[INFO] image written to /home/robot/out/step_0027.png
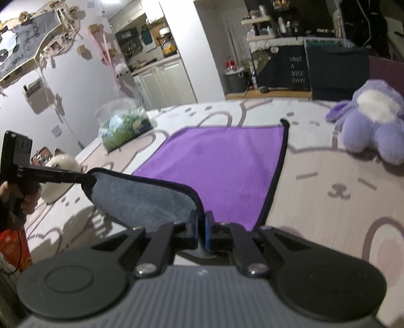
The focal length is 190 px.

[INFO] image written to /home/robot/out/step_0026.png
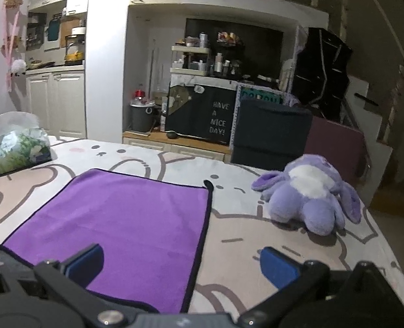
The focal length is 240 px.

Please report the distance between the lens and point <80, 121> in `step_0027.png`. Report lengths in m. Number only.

0.949

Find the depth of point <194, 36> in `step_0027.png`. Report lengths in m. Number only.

1.744

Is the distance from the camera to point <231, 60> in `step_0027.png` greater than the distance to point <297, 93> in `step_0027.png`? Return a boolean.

true

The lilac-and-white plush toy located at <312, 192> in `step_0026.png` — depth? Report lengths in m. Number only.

0.421

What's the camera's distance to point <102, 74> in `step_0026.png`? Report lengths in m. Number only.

2.070

